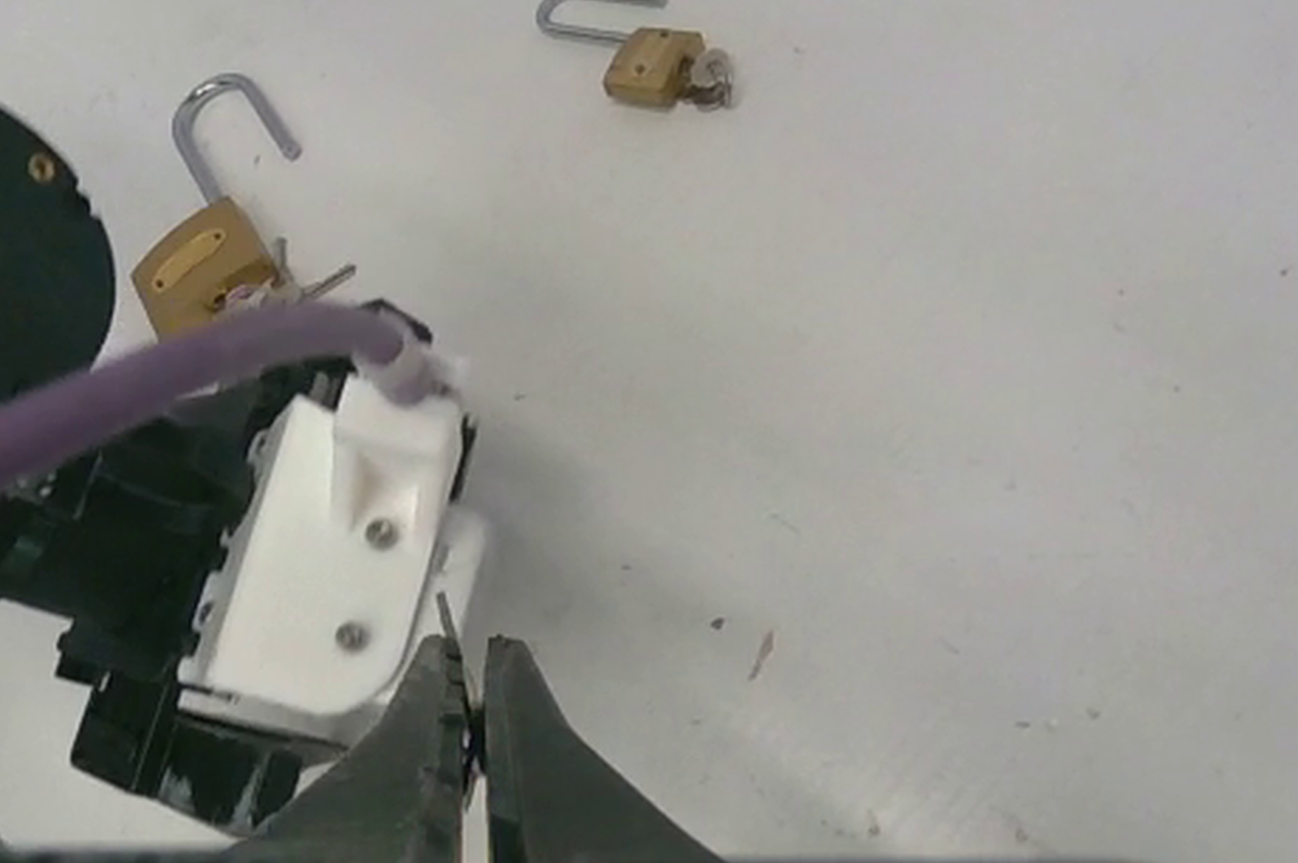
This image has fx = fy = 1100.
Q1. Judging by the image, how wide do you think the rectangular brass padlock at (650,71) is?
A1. 0.029 m.

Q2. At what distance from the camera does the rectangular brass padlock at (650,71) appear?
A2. 0.393 m.

